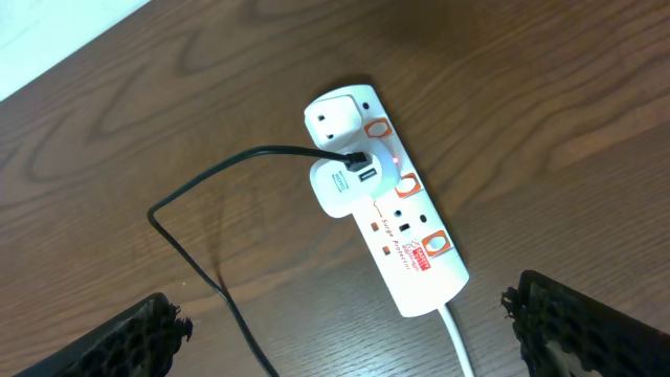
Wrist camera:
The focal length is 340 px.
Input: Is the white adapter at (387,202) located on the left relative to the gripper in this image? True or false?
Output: False
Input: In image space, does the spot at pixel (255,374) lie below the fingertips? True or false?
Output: True
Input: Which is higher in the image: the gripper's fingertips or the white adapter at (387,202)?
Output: The white adapter at (387,202)
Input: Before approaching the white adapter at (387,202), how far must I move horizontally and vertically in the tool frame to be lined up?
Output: Right by 4.6 centimetres; down by 6.1 centimetres
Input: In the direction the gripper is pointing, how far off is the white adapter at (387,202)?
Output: Roughly 18.5 centimetres
